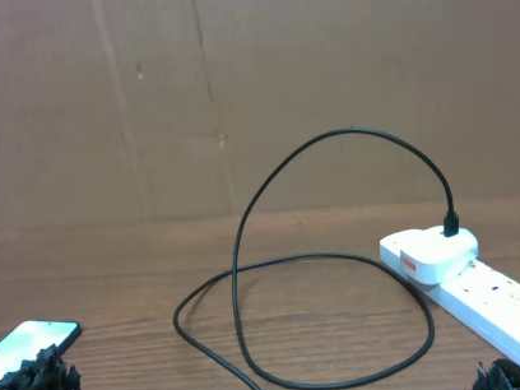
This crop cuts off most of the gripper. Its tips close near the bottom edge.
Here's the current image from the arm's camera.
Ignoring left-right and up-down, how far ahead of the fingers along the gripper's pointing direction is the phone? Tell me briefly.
Around 263 mm forward.
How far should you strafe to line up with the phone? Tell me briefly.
Just about 254 mm to the left.
